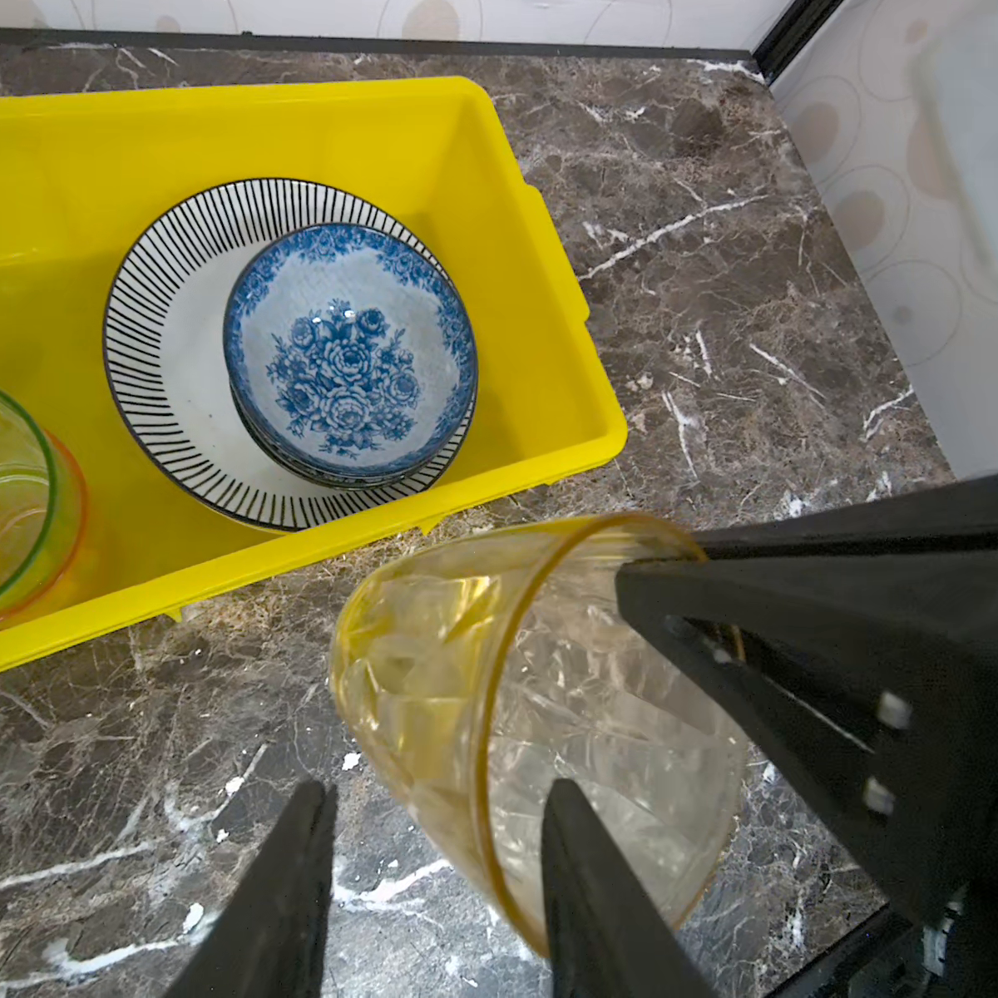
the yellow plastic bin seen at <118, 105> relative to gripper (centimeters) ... left: 15.5, up: 12.8 and forward: 27.5
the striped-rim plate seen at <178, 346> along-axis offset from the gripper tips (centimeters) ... 25.8
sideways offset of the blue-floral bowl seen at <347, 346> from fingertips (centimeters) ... left: 4.4
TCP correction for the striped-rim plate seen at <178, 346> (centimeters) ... left: 14.0 and up: 1.9
